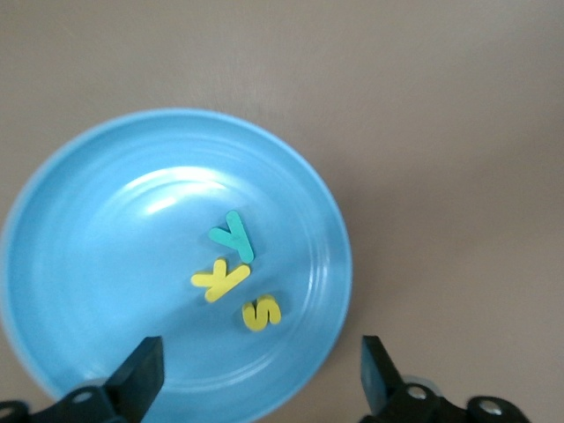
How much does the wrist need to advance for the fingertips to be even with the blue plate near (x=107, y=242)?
1.8 inches
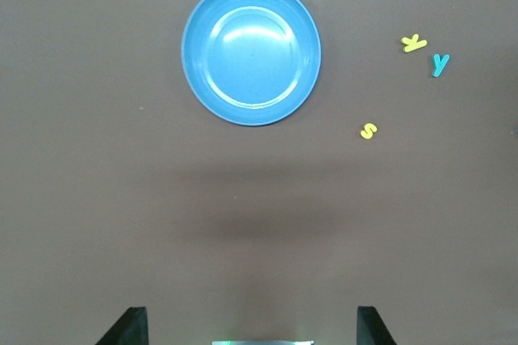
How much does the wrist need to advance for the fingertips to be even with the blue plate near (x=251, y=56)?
14.8 inches
